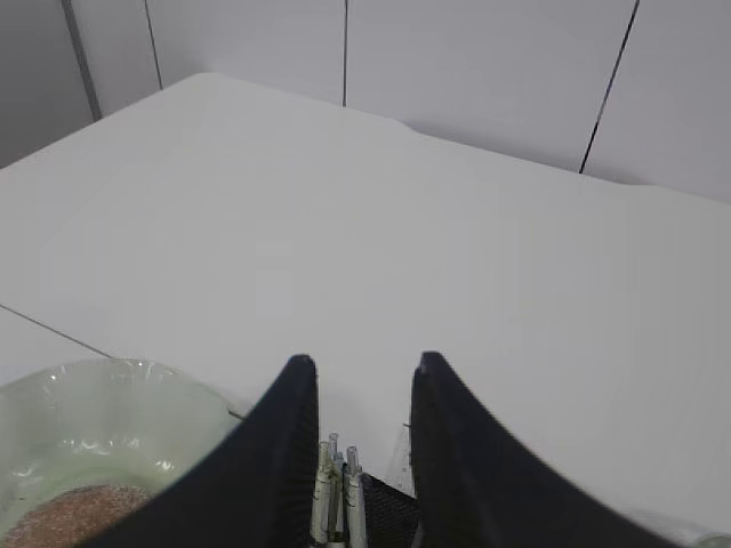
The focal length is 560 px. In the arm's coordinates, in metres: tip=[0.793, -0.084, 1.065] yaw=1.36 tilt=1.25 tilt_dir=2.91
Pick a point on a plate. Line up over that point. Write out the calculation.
Plate: at (102, 422)
Where the gripper would land: below the image
Offset right in the image ≈ -0.185 m
Offset up in the image ≈ 0.168 m
Image right, in the arm's axes = (cos(yaw), sin(yaw)) = (cos(1.36), sin(1.36)) = (0.209, 0.978)
Image up, in the arm's axes = (-sin(yaw), cos(yaw)) = (-0.978, 0.209)
Move = offset right × image right + offset up × image up = -0.185 × (0.209, 0.978) + 0.168 × (-0.978, 0.209) = (-0.203, -0.146) m
New position = tip + move = (0.793, -0.084) + (-0.203, -0.146) = (0.590, -0.230) m
Distance to move = √((-0.203)² + (-0.146)²) = 0.250 m
Lined up before the move (within 0.02 m)? 0.250 ≥ 0.02, so no
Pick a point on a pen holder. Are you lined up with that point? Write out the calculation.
Pen holder: at (383, 502)
Where the gripper would land: below the image
Offset right in the image ≈ 0.025 m
Offset up in the image ≈ 0.067 m
Image right, in the arm's axes = (cos(yaw), sin(yaw)) = (cos(1.36), sin(1.36)) = (0.209, 0.978)
Image up, in the arm's axes = (-sin(yaw), cos(yaw)) = (-0.978, 0.209)
Move = offset right × image right + offset up × image up = 0.025 × (0.209, 0.978) + 0.067 × (-0.978, 0.209) = (-0.060, 0.038) m
New position = tip + move = (0.793, -0.084) + (-0.060, 0.038) = (0.733, -0.046) m
Distance to move = √((-0.060)² + 0.038²) = 0.071 m
Lined up (within 0.02 m)? 0.071 ≥ 0.02, so no
